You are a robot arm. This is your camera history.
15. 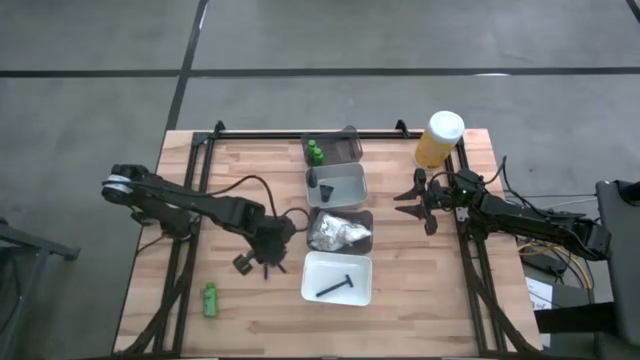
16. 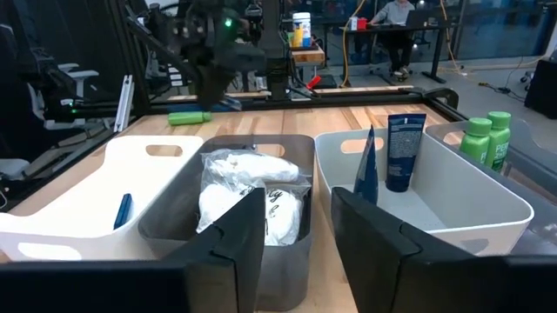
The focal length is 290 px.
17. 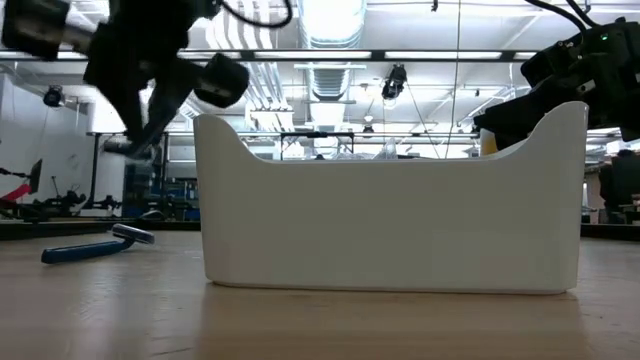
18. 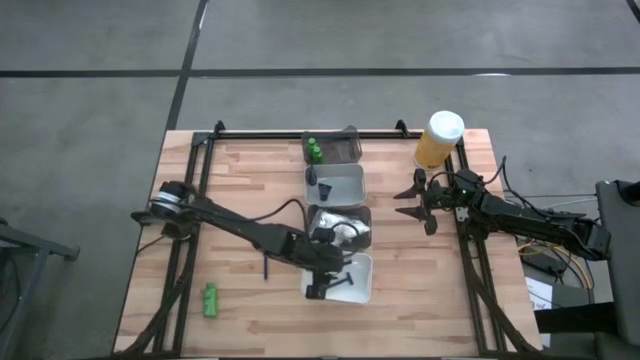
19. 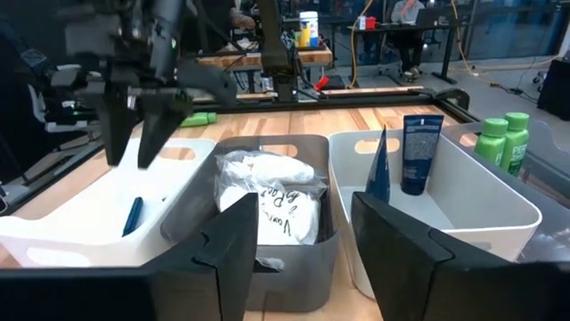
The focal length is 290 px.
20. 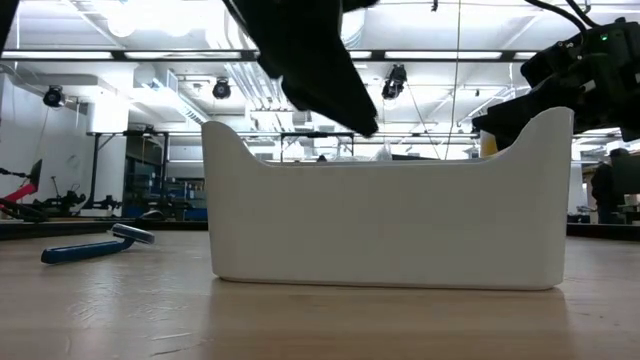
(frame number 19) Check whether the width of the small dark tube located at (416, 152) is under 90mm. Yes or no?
yes
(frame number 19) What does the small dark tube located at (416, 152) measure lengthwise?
100mm
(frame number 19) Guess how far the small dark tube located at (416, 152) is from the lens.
348mm
